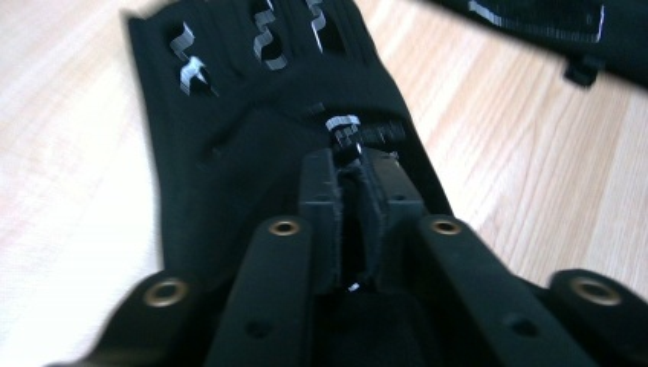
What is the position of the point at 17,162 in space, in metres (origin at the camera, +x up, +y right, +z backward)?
(0.007, -0.106, -0.114)

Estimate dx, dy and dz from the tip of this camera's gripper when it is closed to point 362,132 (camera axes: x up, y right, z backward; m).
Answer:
(0.025, 0.004, -0.010)

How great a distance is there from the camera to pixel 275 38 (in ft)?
0.432

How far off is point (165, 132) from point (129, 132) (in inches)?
1.04

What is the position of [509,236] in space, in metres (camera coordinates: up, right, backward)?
(-0.021, 0.074, -0.130)

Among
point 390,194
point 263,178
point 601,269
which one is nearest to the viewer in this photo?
point 390,194

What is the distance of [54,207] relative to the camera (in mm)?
111

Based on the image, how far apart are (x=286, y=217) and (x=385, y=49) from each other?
0.370 ft

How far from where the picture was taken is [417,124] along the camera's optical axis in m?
0.143

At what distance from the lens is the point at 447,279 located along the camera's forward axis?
59 millimetres

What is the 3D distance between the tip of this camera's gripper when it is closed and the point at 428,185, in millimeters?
29

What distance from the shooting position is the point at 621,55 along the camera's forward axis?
0.550 ft

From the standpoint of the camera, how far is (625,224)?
5.50 inches

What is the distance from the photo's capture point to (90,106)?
0.125 metres

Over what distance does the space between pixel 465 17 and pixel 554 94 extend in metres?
0.059

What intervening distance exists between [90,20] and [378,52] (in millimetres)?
123

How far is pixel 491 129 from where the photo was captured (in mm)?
148

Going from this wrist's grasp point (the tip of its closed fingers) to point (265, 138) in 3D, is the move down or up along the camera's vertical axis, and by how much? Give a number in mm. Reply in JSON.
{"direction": "up", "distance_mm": 22}

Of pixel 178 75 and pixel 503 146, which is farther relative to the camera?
pixel 503 146

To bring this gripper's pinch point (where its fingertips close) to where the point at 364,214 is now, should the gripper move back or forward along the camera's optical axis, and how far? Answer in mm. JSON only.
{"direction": "back", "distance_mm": 20}

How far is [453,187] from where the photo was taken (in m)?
0.134

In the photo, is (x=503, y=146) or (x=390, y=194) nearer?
(x=390, y=194)

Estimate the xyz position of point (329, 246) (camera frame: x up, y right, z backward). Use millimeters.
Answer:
(-16, 2, -81)

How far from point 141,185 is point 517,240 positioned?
0.470ft

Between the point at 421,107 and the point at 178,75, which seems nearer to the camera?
the point at 178,75

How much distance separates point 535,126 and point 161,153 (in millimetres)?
158

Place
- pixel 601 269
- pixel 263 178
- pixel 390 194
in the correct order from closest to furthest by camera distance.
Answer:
pixel 390 194, pixel 263 178, pixel 601 269
